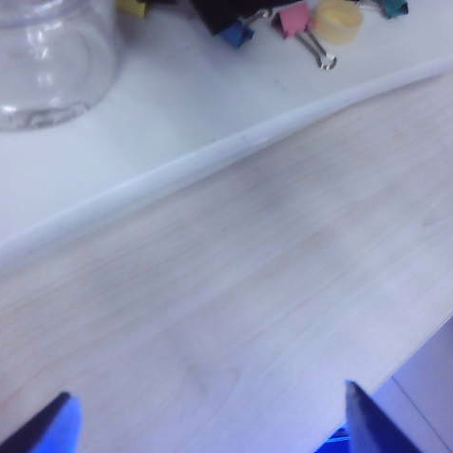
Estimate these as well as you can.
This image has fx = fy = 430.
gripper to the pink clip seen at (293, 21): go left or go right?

right

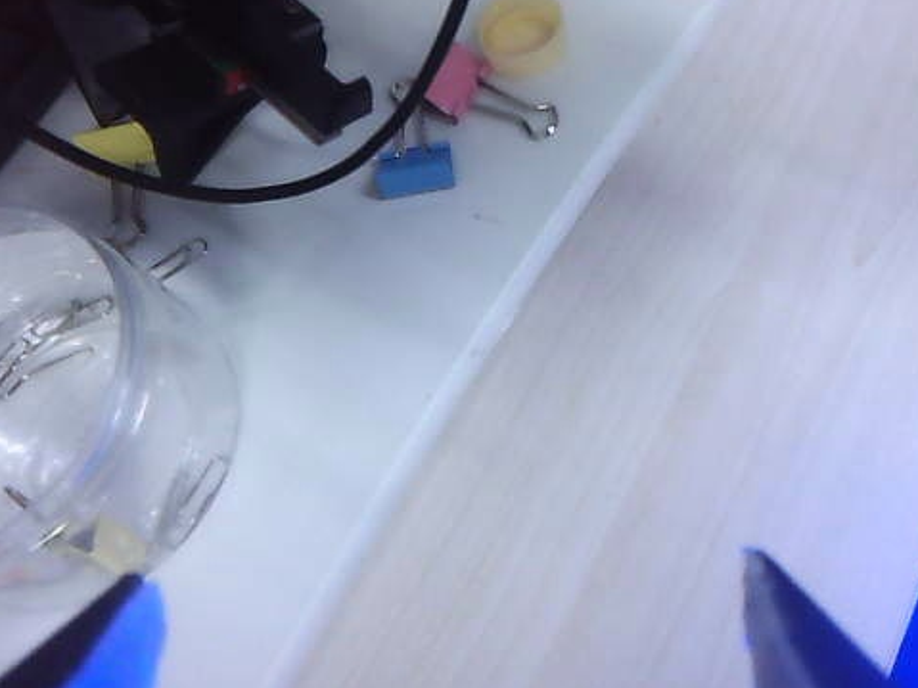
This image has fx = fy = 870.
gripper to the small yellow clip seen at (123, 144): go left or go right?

left

